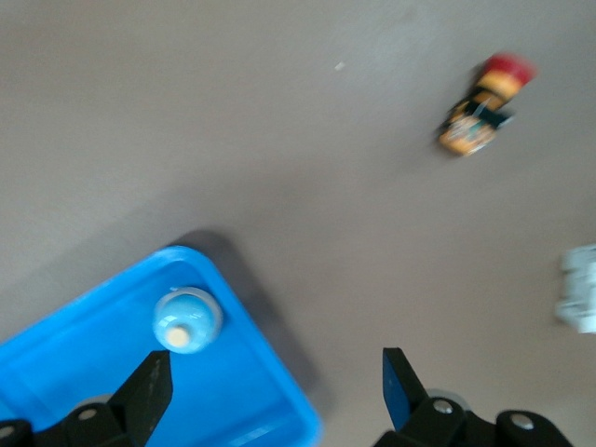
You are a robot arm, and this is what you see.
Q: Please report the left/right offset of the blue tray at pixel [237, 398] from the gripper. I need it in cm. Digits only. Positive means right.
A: -5.7
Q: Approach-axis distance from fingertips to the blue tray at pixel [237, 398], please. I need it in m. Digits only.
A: 0.218
